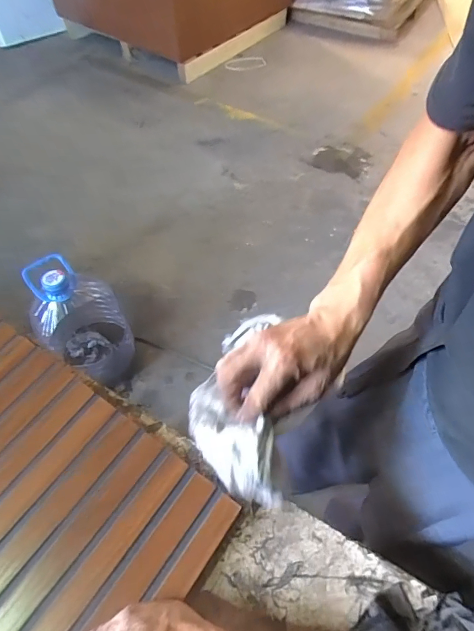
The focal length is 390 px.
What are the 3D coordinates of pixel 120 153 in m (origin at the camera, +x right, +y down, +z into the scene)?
(-0.529, -0.734, 1.781)

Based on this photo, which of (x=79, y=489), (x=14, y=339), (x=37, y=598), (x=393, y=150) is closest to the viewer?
(x=37, y=598)

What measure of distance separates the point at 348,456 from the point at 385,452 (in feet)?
0.49

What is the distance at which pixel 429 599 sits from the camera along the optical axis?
32.8 cm

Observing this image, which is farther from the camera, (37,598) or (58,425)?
(58,425)

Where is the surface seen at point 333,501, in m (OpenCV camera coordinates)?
(0.254, 0.491, 1.035)

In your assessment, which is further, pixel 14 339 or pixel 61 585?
pixel 14 339

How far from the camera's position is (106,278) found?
1.52 m

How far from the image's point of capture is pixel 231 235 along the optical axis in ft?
5.26

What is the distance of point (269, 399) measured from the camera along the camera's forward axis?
0.34 metres

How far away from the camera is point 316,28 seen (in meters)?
2.16

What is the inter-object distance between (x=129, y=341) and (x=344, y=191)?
1102 millimetres

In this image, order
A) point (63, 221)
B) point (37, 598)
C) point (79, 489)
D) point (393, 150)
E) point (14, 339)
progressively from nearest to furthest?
1. point (37, 598)
2. point (79, 489)
3. point (14, 339)
4. point (63, 221)
5. point (393, 150)

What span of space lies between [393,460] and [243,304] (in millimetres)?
1027

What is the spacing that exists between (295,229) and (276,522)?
137.3 centimetres

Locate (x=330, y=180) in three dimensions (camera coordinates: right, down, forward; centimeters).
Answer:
(41.4, -59.9, 173.8)

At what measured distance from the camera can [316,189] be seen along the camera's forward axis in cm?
171.4

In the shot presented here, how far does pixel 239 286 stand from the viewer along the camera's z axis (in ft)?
4.88

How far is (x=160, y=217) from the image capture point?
1699 mm

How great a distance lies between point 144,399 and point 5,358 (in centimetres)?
83.6

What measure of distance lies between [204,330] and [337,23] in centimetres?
190.8

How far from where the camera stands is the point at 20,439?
392 millimetres

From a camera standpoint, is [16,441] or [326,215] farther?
[326,215]
